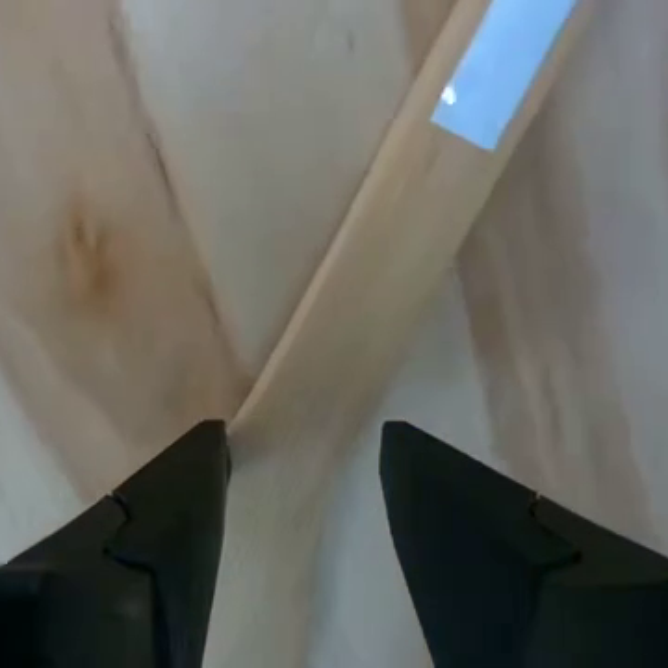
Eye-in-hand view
Input: Can you tell me the distance from the gripper's fingers to the handle at pixel 375,316?
Output: About 0.026 m.
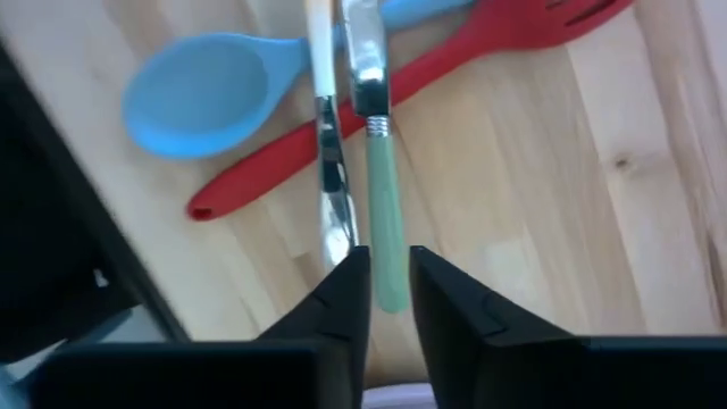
Input: Can you tell me the distance from the gripper's fingers to the green-handled knife at pixel 375,172?
Output: About 0.081 m.
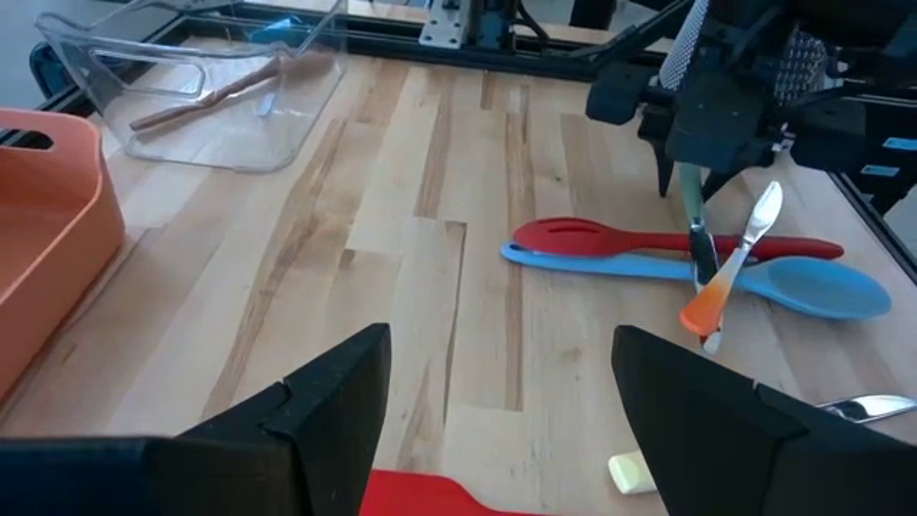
Input: Can you tell me the distance from the gripper's fingers to the smooth red spoon at pixel 646,238?
Output: About 0.279 m.
